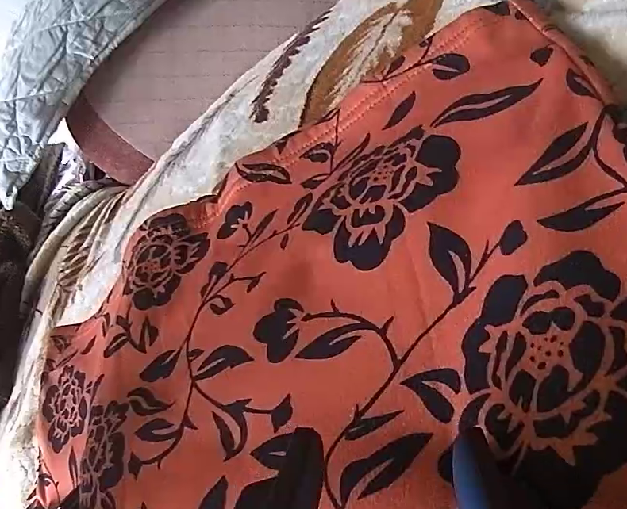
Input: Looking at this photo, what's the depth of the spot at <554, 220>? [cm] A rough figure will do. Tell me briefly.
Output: From where the picture was taken, the spot at <554, 220> is about 13 centimetres away.
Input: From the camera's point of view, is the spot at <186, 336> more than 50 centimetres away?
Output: no
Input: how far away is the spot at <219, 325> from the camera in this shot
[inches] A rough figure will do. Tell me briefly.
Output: From where the picture was taken, the spot at <219, 325> is about 9 inches away.
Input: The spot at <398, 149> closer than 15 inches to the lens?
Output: yes
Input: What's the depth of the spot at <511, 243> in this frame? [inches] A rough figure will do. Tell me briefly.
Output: Seen from the camera, the spot at <511, 243> lies at a depth of 6 inches.
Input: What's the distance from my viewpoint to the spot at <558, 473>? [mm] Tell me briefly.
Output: Measured from the camera, the spot at <558, 473> is 90 millimetres away.
